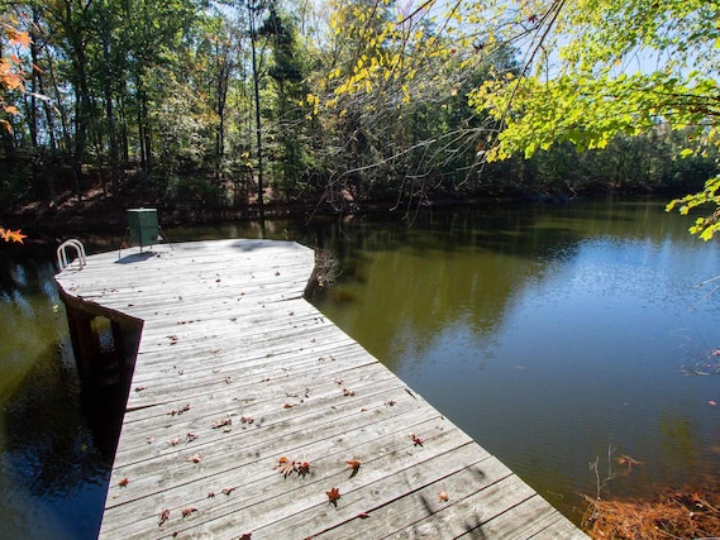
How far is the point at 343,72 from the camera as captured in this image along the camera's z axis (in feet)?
10.1

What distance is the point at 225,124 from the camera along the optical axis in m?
23.5

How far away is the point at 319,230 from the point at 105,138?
46.0ft

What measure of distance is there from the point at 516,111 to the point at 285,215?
19.2 meters

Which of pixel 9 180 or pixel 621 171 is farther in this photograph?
pixel 621 171

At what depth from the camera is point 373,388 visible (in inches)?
134

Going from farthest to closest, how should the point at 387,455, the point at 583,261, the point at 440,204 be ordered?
1. the point at 440,204
2. the point at 583,261
3. the point at 387,455

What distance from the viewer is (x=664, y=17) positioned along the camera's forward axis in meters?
4.55

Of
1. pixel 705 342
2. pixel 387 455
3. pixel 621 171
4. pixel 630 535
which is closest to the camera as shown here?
pixel 387 455

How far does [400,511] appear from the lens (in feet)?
7.09

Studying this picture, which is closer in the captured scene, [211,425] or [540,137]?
[211,425]

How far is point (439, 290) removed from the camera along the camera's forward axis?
1090 centimetres

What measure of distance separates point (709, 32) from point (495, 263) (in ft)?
32.5

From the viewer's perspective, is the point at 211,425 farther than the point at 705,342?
No

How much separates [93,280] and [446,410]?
19.3 ft

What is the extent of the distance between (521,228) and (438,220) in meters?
4.80

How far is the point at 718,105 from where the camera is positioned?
113 inches

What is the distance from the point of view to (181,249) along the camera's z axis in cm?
897

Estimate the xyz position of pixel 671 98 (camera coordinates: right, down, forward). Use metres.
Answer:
(2.38, -1.31, 2.93)

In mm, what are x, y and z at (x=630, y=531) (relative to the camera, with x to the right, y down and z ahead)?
(2517, 2432, 3573)

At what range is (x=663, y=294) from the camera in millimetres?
10119

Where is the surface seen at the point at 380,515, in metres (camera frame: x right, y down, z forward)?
(0.11, 1.33, 2.14)

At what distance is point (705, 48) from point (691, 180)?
48942mm
